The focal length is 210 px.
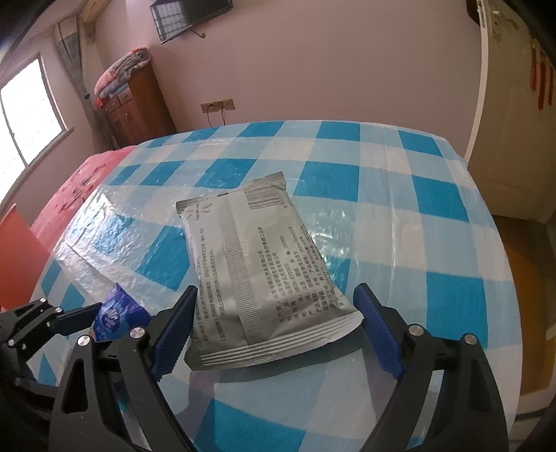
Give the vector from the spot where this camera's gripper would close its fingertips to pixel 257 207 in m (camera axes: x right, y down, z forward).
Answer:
(-0.016, -0.053, 0.018)

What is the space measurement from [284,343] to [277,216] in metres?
0.08

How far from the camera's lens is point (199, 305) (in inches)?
4.02

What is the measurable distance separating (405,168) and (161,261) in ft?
0.84

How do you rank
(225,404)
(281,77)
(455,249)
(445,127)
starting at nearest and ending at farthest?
(225,404) < (455,249) < (445,127) < (281,77)

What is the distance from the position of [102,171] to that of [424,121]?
1657 mm

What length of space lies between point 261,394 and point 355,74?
51.56 inches

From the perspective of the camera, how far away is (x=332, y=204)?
6.91 inches

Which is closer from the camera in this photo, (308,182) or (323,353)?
(323,353)

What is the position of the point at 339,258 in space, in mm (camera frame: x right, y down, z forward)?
(41, 19, 142)

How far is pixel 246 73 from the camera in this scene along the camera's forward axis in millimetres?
1140

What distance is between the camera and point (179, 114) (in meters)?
1.65

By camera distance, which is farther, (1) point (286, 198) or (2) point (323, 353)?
(1) point (286, 198)

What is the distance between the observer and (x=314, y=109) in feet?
3.88

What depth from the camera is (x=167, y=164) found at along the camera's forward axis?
27.6 centimetres

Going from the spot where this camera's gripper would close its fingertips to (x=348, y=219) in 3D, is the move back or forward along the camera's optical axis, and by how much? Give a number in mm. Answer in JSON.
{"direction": "forward", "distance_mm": 34}

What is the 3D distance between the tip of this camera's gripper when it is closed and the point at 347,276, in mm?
44

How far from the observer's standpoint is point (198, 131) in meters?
0.34

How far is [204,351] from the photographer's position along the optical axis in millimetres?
93

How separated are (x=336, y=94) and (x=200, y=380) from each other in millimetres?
1349

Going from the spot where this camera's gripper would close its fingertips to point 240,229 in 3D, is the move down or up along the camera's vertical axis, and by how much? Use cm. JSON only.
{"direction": "up", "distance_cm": 3.7}

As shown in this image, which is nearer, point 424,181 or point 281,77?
point 424,181

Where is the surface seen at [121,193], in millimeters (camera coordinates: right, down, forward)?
(-239, -56, 256)

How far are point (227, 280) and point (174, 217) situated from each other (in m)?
0.12

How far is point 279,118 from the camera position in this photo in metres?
1.34

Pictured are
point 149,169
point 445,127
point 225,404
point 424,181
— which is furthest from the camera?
point 445,127

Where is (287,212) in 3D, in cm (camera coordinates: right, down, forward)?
(0.5, -1.2, 14.7)
